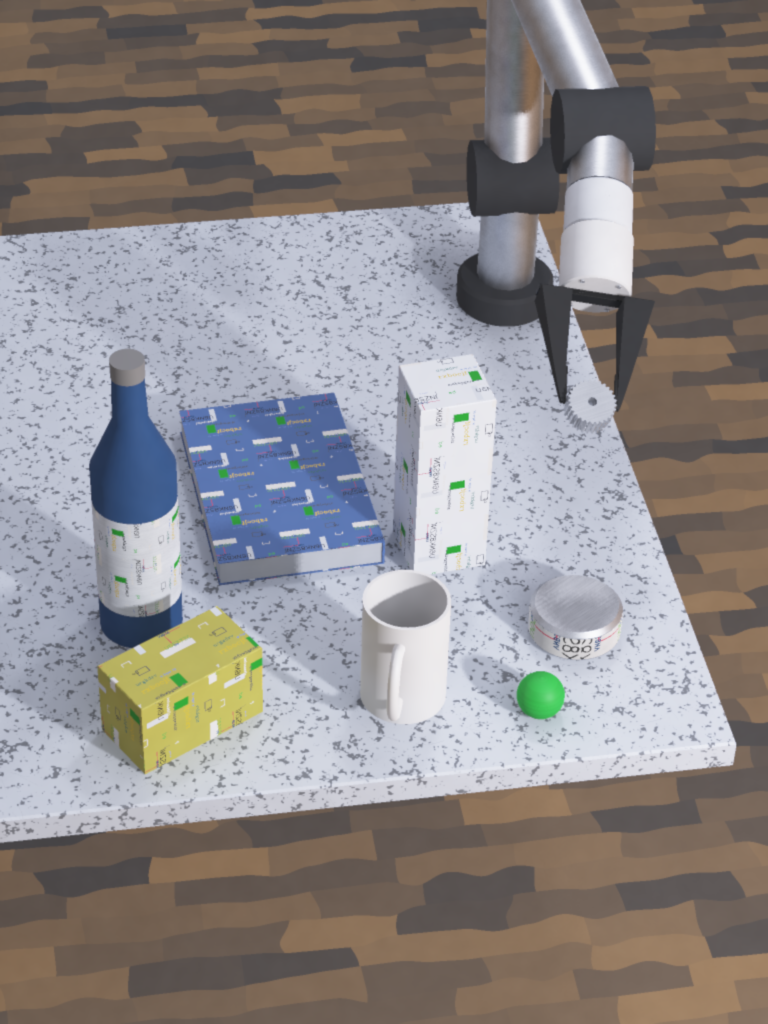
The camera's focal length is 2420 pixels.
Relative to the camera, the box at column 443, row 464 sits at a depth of 2.20 m.
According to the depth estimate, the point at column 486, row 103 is 2.48 m from the camera.
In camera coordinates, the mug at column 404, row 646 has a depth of 2.08 m.
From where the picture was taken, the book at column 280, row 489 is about 2.33 m away.
